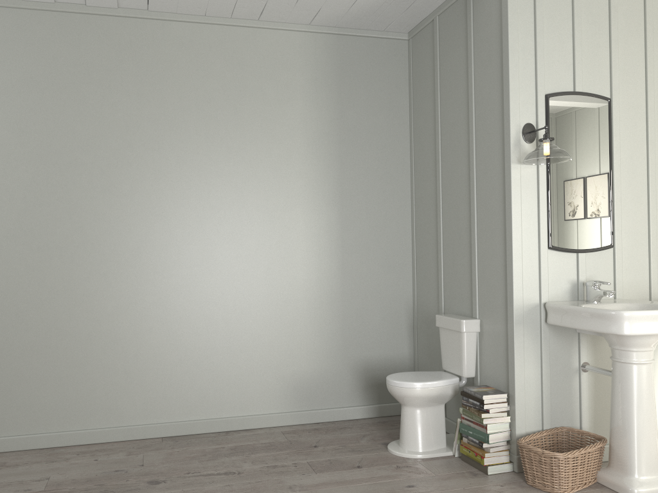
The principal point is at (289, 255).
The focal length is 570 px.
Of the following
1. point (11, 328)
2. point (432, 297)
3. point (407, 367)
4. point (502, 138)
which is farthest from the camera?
point (407, 367)

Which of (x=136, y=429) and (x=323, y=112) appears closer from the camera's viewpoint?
(x=136, y=429)

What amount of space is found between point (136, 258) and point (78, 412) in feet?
3.40

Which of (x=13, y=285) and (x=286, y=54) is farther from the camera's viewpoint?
(x=286, y=54)

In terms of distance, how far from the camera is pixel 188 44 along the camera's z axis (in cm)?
376

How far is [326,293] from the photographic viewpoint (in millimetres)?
3990

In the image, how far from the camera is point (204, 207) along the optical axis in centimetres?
379

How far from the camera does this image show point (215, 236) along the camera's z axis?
3.80m

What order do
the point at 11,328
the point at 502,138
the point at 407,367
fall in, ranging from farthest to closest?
1. the point at 407,367
2. the point at 11,328
3. the point at 502,138

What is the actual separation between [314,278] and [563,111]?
1846 mm

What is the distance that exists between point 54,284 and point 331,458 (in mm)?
1995

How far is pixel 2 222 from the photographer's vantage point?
348 cm

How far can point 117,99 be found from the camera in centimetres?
365

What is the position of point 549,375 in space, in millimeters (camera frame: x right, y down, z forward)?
(1397, 645, 3054)

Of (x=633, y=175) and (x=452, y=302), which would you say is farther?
(x=452, y=302)

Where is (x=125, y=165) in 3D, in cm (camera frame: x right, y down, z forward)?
(-105, -58, 366)

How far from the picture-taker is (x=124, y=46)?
367 centimetres

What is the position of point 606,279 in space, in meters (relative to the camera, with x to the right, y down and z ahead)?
(1.77, 0.13, 3.16)

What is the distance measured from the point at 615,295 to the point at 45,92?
141 inches

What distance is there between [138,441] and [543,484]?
2362 mm

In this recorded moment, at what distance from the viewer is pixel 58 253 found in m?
3.56

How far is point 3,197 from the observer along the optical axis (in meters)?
3.49

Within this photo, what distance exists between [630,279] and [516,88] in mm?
1260
